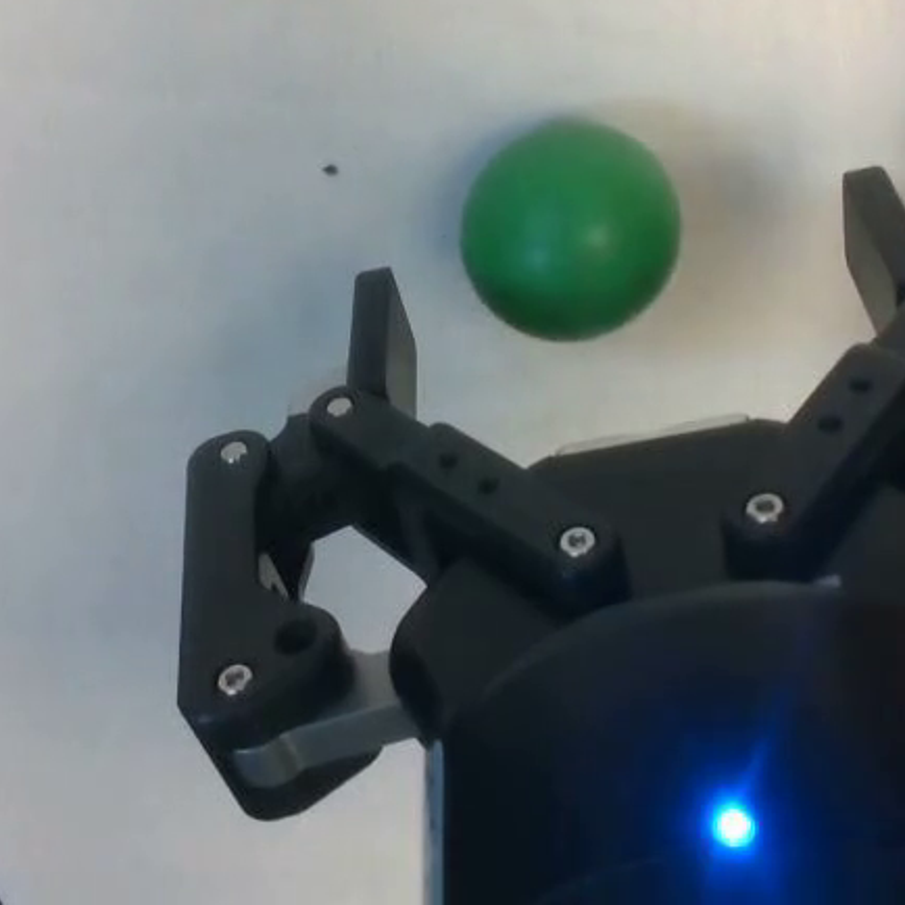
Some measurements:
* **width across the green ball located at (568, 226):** 0.04 m
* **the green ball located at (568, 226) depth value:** 0.24 m
